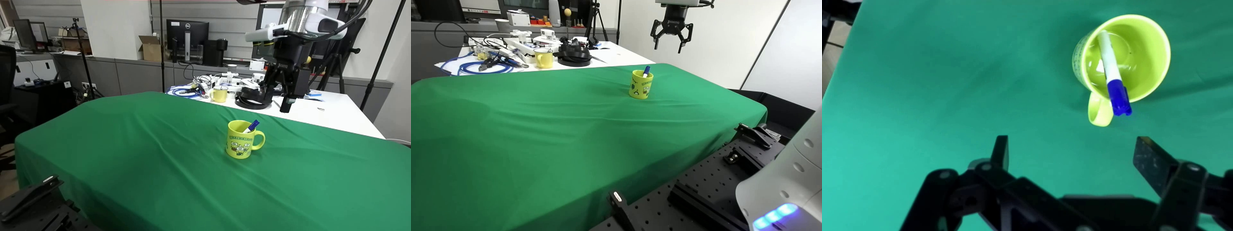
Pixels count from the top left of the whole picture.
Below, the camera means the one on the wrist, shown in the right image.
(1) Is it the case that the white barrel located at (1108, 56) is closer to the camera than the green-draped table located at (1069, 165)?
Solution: Yep.
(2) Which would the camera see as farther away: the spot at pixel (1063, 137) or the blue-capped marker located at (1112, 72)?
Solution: The spot at pixel (1063, 137).
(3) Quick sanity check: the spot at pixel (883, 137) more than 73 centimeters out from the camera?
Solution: Nope.
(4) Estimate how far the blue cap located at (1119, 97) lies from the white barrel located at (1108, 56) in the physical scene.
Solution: Around 6.4 centimeters.
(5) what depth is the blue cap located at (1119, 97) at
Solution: Around 22.8 centimeters.
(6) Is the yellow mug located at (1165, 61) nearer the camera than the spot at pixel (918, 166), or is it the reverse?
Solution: The yellow mug located at (1165, 61).
